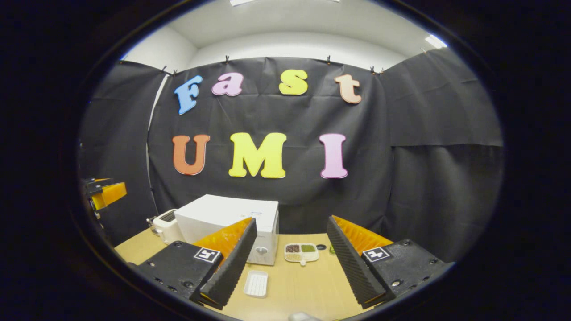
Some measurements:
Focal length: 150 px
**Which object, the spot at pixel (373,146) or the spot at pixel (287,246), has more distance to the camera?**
The spot at pixel (373,146).

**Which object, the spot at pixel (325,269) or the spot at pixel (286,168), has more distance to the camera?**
The spot at pixel (286,168).

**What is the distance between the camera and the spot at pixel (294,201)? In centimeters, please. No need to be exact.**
85 centimetres.

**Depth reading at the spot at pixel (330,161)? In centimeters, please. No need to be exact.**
83 centimetres.

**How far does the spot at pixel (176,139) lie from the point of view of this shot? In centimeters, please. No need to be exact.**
81 centimetres.

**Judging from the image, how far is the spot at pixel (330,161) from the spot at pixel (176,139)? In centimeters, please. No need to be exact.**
109 centimetres.

